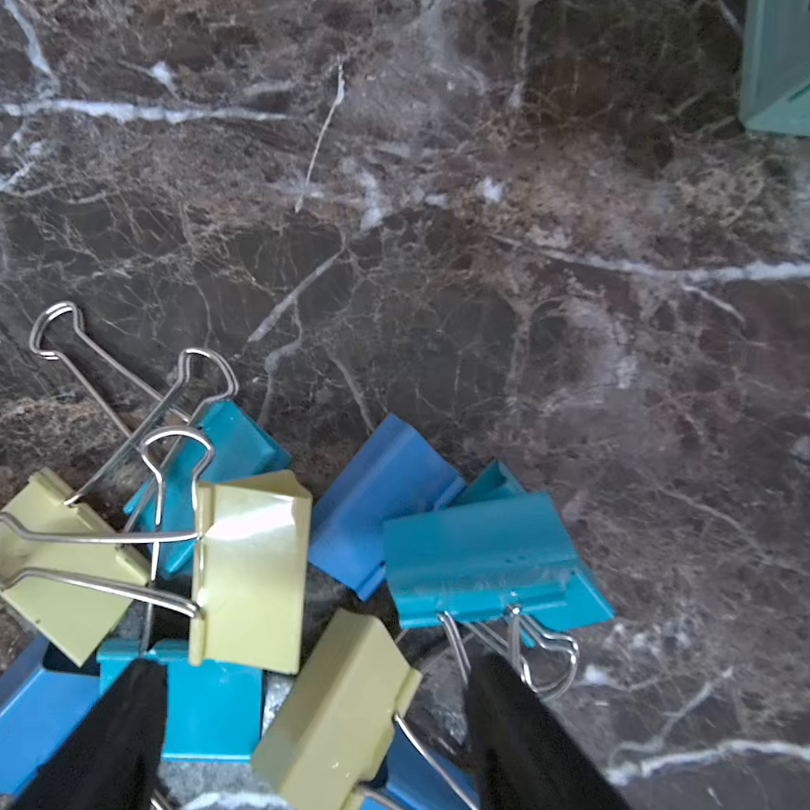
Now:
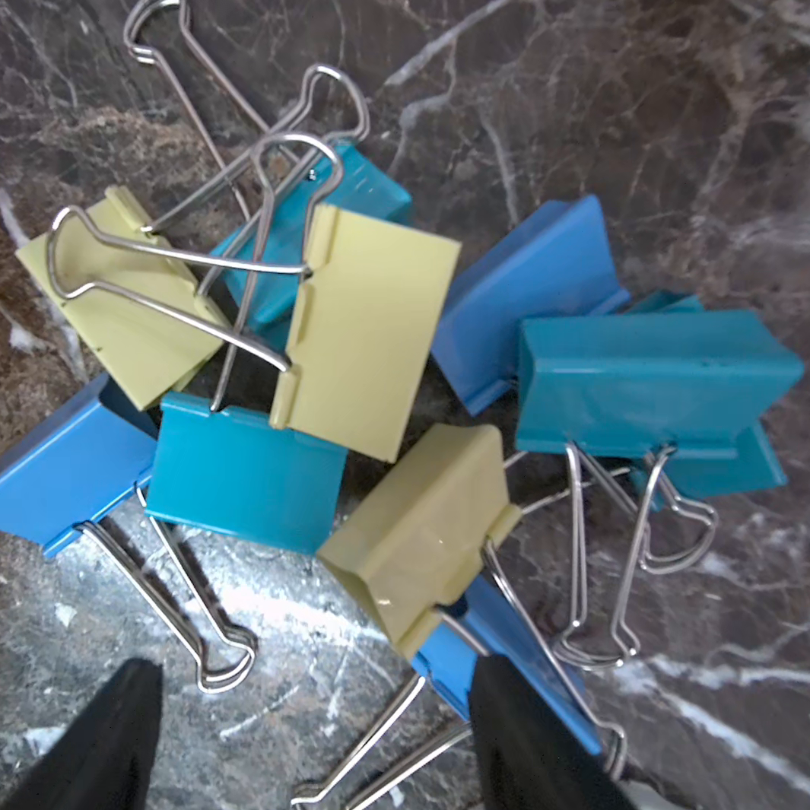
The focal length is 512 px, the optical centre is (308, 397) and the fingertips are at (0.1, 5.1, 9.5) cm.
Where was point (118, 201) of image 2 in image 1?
[40, 486]
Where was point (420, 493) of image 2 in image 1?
[323, 696]
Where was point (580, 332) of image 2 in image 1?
[422, 535]
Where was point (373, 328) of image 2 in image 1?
[256, 573]
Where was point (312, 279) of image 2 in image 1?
[204, 540]
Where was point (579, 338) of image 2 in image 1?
[420, 543]
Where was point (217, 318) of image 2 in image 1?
[136, 566]
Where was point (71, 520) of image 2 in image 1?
[35, 765]
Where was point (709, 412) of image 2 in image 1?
[532, 581]
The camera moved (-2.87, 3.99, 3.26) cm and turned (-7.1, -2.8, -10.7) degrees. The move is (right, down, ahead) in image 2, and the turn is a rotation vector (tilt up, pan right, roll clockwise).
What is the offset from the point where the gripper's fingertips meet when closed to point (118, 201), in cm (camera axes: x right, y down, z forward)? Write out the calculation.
In image 1: (40, 486)
Lens distortion: small, but non-square pixels can throw off triangulation
Depth ≈ 13.9 cm
Right of the camera ≈ -5.2 cm
Down from the camera ≈ -4.9 cm
From the fingertips = (right, down, depth) − fingertips = (-5.2, -4.9, 13.9) − (0.1, 5.1, 9.5) = (-5.3, -10.0, 4.4) cm
Is that point where the fingertips would close? no
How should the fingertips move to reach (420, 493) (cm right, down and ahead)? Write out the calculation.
In image 1: (323, 696)
Lens distortion: small, but non-square pixels can throw off triangulation
Depth ≈ 12.7 cm
Right of the camera ≈ 2.8 cm
Down from the camera ≈ 2.2 cm
From the fingertips = (right, down, depth) − fingertips = (2.8, 2.2, 12.7) − (0.1, 5.1, 9.5) = (2.7, -2.9, 3.2) cm
Is that point where the fingertips would close? no
